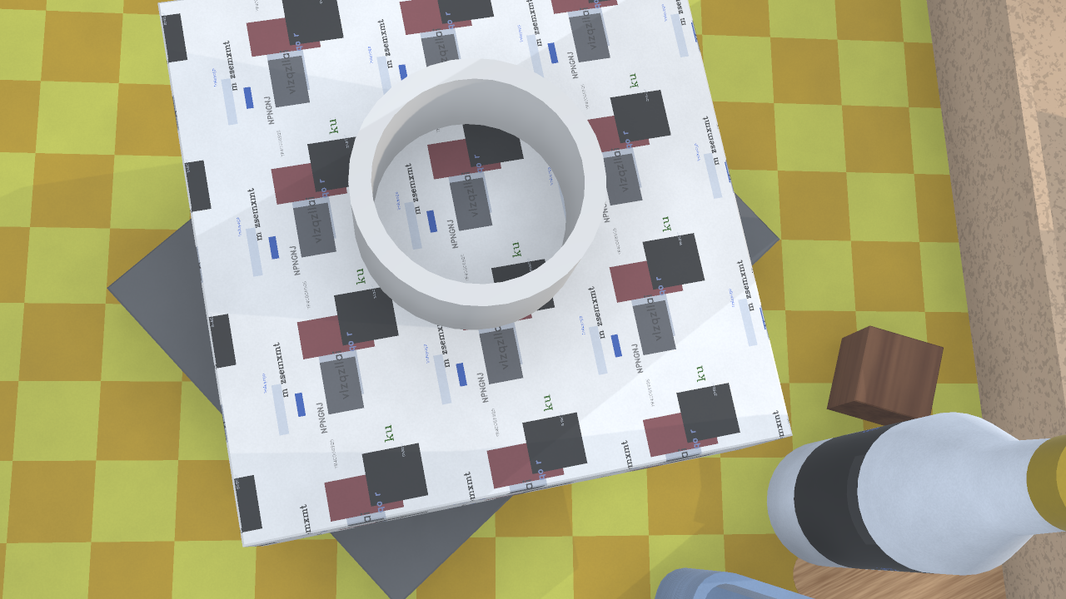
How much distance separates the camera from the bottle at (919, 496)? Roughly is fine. 42 centimeters
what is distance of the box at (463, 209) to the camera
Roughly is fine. 47 centimeters
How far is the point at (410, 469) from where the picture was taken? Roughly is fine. 44 centimeters
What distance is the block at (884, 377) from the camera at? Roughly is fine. 55 centimeters
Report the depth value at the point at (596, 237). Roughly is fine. 47 centimeters
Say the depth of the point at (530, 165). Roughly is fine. 47 centimeters
